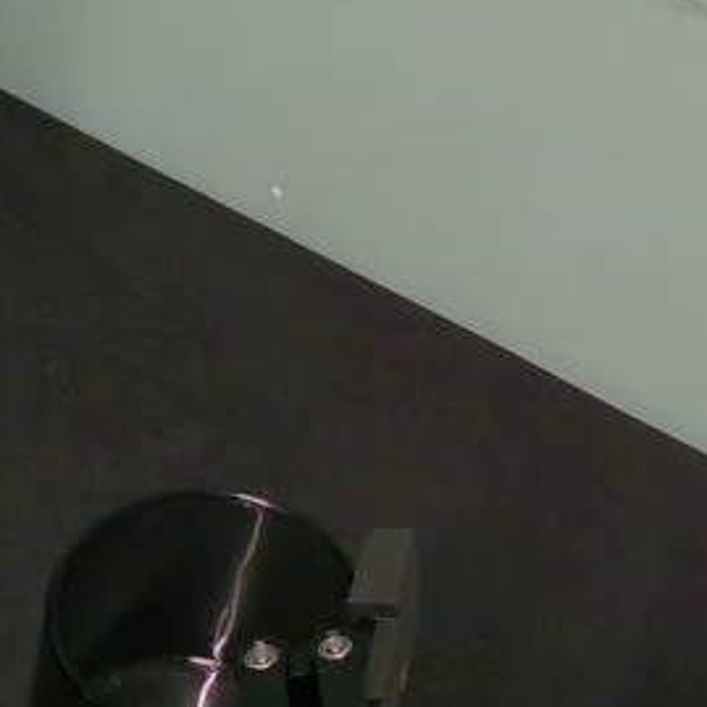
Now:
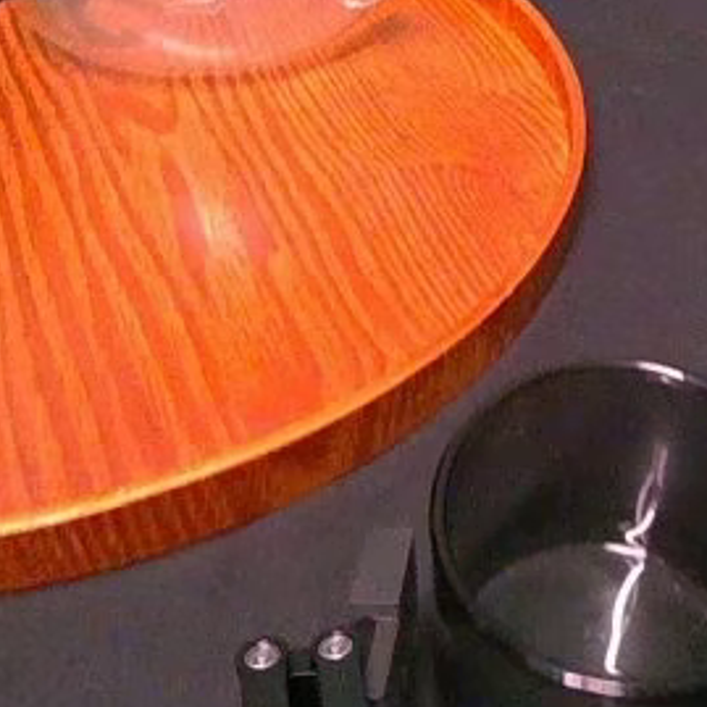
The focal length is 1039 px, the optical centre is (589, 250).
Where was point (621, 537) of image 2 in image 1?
out of view
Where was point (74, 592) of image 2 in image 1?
out of view
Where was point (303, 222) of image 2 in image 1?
out of view
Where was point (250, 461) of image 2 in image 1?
out of view
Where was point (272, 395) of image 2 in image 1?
out of view
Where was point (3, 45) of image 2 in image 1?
out of view
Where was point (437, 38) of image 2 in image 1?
out of view
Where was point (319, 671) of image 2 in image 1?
on the gripper
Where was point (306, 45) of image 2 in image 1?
out of view
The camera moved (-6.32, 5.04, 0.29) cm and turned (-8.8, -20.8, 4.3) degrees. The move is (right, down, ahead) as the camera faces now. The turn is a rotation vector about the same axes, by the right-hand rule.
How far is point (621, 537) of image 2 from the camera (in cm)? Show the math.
Same point in image 1: out of view, so can't triangulate
Depth by eye: about 20.7 cm
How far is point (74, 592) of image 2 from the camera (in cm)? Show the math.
Same point in image 1: out of view, so can't triangulate
Depth by eye: about 21.2 cm
